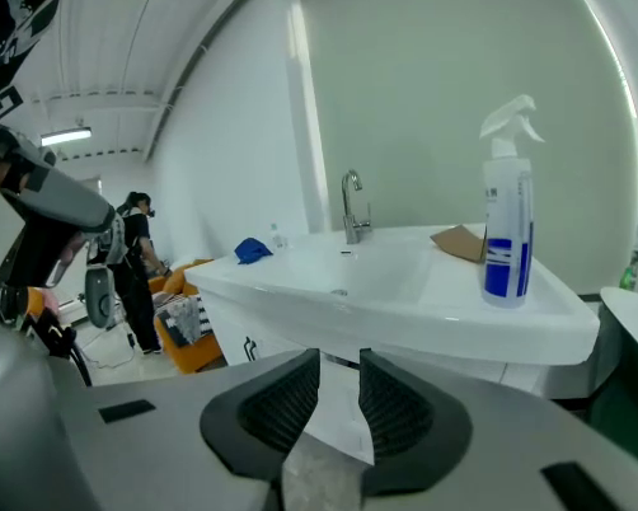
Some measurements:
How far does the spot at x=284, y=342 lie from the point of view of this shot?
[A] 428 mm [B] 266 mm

A

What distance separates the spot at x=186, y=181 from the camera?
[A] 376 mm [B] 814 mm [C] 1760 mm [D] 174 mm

C

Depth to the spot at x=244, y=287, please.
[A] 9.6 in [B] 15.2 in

B

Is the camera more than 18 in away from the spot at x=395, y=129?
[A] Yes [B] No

A

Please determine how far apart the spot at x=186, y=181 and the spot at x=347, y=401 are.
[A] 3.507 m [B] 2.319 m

B

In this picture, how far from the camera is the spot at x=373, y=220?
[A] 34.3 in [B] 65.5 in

A

